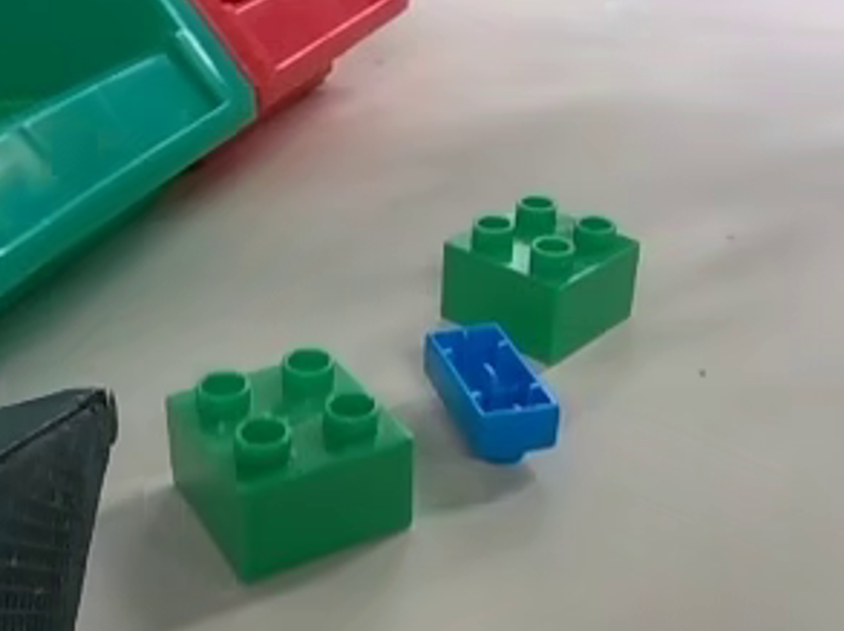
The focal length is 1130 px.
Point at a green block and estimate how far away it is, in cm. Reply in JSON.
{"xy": [289, 462], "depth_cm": 18.1}
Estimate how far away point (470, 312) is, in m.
0.253
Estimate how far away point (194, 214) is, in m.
0.306
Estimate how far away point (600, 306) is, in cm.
25.0
